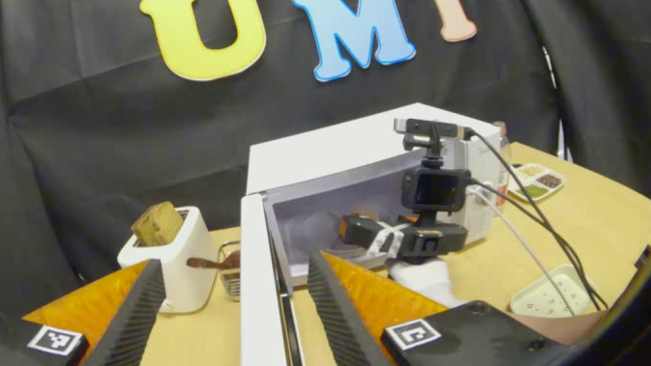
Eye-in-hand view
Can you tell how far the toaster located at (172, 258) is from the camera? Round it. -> 49 cm
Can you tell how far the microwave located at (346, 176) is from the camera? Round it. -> 49 cm
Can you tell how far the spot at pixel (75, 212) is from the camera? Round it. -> 71 cm
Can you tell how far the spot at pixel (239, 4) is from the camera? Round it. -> 73 cm
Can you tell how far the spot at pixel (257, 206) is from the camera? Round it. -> 44 cm
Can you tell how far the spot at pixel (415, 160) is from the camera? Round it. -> 50 cm
